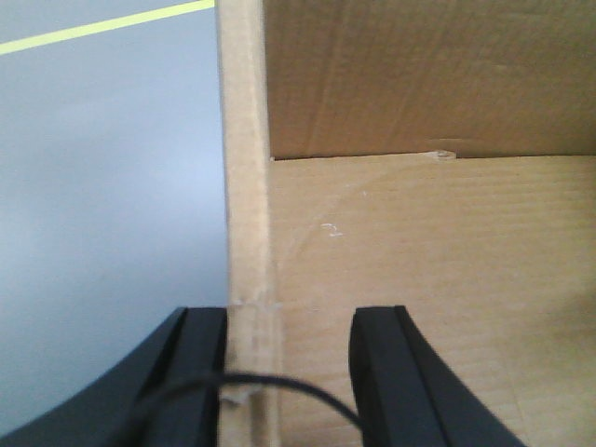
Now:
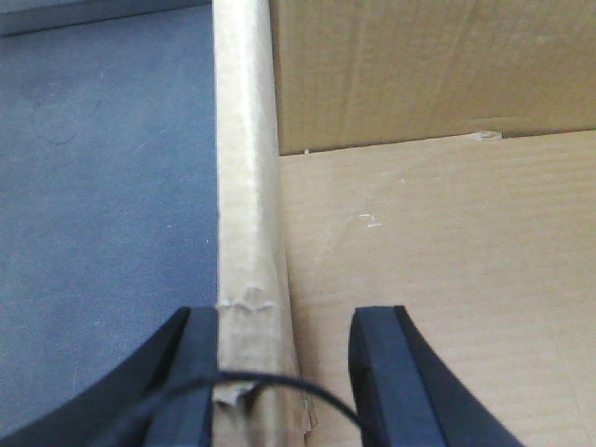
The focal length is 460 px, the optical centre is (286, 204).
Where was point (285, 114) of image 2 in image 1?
hidden
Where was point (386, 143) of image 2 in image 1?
[349, 157]
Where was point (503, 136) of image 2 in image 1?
[457, 156]
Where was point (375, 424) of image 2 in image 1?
on the gripper
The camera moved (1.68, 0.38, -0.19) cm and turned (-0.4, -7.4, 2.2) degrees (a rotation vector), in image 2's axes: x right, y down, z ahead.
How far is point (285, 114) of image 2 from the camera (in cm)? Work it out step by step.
Match in image 1: hidden, so can't triangulate
Estimated depth ≈ 29.2 cm
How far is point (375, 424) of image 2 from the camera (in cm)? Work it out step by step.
Match in image 1: it moves with the camera, so can't triangulate
Estimated depth ≈ 7.2 cm
